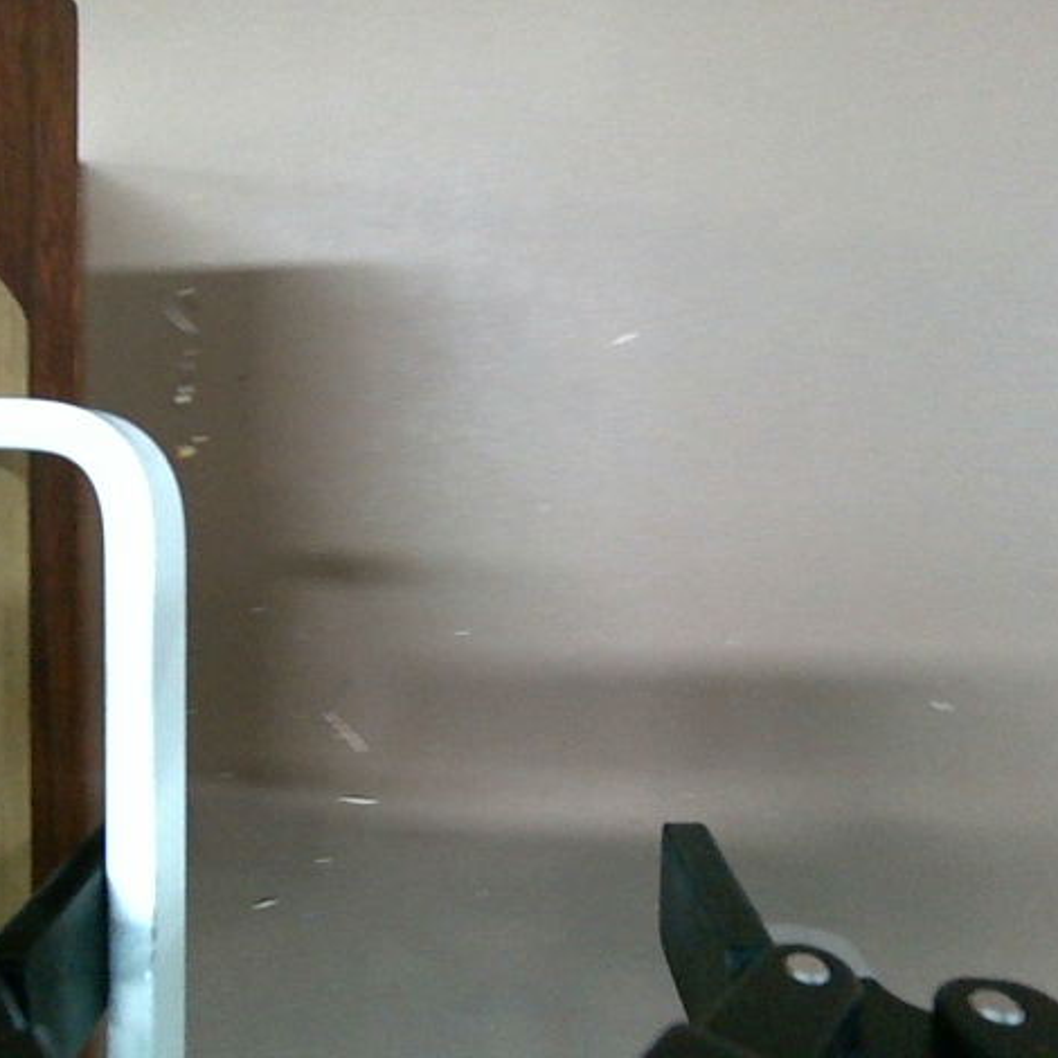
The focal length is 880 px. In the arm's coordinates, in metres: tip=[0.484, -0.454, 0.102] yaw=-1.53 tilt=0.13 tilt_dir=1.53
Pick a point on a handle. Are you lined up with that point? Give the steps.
Handle: pixel (131, 478)
Where the gripper would land: (475, 698)
Offset right in the image ≈ -0.034 m
Offset up in the image ≈ 0.073 m
Image right, in the arm's axes = (cos(yaw), sin(yaw)) = (cos(-1.53), sin(-1.53)) = (0.041, -0.999)
Image up, in the arm's axes = (-sin(yaw), cos(yaw)) = (0.999, 0.041)
Move = offset right × image right + offset up × image up = -0.034 × (0.041, -0.999) + 0.073 × (0.999, 0.041) = (0.072, 0.037) m
Target = tip + move = (0.484, -0.454) + (0.072, 0.037) = (0.556, -0.417) m
Distance to move = √(0.072² + 0.037²) = 0.081 m
Lined up (within 0.02 m)? 0.081 ≥ 0.02, so no
